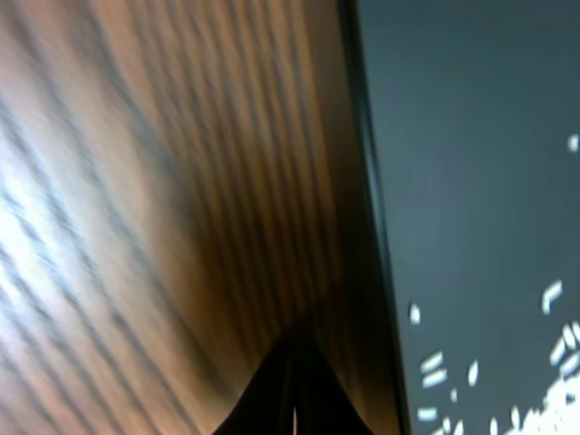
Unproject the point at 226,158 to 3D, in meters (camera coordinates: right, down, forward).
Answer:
(-0.012, -0.011, 0.077)

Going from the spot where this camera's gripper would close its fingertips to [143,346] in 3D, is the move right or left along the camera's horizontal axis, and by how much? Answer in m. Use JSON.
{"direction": "left", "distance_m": 0.033}

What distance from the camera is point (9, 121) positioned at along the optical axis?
6.7cm

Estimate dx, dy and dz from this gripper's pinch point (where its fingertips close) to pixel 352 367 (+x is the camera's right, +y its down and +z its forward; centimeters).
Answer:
(1.6, 0.5, 0.6)

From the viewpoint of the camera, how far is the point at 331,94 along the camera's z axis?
0.077m

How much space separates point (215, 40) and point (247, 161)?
2.2 centimetres

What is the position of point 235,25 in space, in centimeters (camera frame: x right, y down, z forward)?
(-1.0, -3.4, 6.9)

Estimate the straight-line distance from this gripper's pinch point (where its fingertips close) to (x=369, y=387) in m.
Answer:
0.025

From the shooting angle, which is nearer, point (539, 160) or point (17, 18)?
point (17, 18)

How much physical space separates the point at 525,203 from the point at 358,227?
0.136 feet

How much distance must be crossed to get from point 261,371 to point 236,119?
48 millimetres

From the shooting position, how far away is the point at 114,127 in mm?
71

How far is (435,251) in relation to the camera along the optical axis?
9.1cm

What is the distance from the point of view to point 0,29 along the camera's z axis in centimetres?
6.3

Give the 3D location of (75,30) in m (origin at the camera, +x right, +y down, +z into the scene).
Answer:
(-0.035, -0.031, 0.065)

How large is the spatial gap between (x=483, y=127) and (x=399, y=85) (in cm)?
2.2

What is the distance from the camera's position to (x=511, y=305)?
10.2cm

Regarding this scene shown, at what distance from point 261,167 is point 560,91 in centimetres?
6.8

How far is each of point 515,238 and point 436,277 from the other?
0.072ft

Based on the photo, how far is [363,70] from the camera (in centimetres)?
7.5

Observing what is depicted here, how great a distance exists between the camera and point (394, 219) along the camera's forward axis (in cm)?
8.7

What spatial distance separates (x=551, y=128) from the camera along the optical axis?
8.7 cm

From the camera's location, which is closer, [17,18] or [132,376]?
[17,18]
